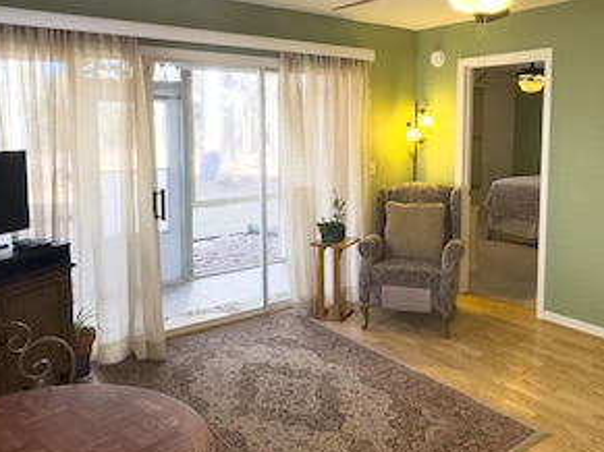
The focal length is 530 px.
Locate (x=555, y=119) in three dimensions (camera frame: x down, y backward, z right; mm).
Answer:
(-840, -3902, 1974)

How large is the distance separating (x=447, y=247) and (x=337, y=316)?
1.07 metres

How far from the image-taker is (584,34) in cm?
364

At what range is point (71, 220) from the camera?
3.42 meters

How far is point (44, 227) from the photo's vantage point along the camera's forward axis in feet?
10.9

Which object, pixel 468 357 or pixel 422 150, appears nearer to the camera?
pixel 468 357

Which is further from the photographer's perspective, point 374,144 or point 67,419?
point 374,144

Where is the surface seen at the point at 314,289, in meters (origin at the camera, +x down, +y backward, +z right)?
(0.51, -4.53, 0.13)

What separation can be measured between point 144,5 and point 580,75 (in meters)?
3.14

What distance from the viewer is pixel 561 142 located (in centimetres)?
390

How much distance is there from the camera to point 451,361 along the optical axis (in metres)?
3.57

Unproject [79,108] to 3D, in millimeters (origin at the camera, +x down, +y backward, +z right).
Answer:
(-745, -3340, -1355)

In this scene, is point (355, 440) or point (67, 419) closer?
point (67, 419)

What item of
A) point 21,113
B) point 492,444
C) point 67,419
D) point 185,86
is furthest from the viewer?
point 185,86

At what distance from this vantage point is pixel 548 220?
13.3 ft

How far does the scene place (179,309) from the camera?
450 cm

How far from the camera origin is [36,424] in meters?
1.61

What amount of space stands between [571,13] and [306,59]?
205 centimetres

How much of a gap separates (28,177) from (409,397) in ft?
8.38

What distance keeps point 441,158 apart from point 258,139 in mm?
1787

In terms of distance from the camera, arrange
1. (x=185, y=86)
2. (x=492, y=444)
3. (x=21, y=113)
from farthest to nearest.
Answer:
1. (x=185, y=86)
2. (x=21, y=113)
3. (x=492, y=444)

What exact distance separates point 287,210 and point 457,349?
170 centimetres

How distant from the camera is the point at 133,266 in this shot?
3.69m
